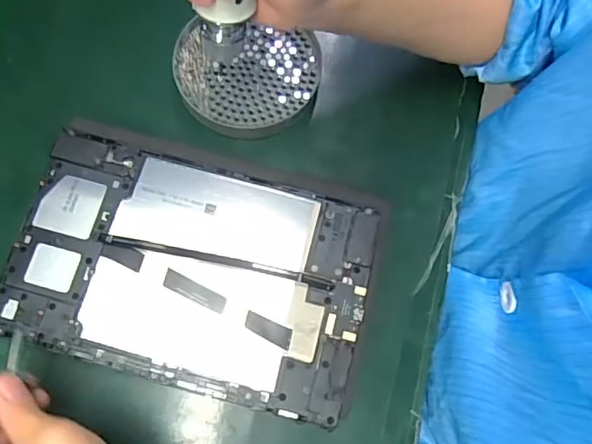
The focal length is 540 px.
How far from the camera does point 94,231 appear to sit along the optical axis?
0.369 metres

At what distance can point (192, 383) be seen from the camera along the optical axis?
0.347m

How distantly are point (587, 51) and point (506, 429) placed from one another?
0.218 meters

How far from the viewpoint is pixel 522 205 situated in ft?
1.259

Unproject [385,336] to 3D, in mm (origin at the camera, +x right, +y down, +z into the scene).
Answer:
(64, 82, 392)

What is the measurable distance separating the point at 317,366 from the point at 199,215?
128mm

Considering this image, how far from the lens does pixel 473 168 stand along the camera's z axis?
423 mm

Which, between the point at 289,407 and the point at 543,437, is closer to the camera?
the point at 543,437

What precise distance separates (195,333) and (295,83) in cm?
20.7

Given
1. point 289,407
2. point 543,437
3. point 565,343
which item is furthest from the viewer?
point 289,407

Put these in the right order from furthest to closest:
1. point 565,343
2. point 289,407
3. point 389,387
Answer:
point 389,387
point 289,407
point 565,343

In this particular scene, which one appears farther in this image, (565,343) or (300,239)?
(300,239)

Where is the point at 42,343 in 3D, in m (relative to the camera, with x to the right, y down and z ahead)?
(-0.166, 0.079, 0.346)

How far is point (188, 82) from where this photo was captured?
41.7 centimetres

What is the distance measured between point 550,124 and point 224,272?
0.230m

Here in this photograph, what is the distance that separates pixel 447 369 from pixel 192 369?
0.546 feet

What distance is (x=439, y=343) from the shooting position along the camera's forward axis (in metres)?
0.380

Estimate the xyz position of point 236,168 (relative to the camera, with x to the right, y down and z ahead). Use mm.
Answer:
(-44, -39, 389)

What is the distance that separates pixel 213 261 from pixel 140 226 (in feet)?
0.188

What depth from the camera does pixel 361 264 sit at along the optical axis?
14.67 inches

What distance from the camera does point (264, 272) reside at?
36.2 centimetres

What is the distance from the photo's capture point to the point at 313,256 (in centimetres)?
37.2

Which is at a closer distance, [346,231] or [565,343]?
[565,343]
